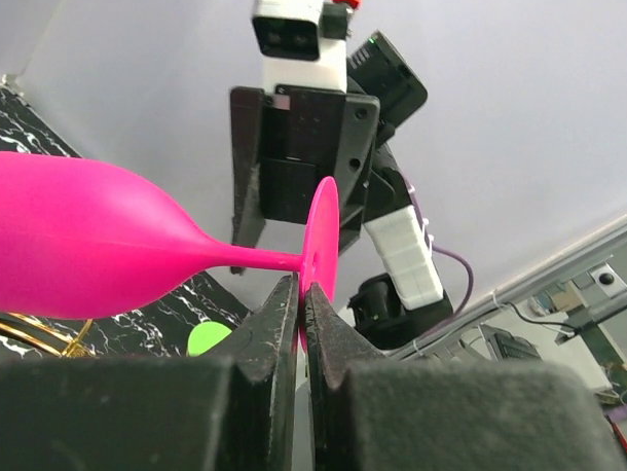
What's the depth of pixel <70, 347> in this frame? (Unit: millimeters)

Pixel <70, 347> sits about 323 millimeters away.

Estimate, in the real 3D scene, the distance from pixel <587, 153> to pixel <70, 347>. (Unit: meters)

About 0.810 meters, straight-line.

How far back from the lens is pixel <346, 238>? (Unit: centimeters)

Maybe 29.4 centimeters.

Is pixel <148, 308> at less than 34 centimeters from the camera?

No.

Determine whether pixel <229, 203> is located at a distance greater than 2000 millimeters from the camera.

No.

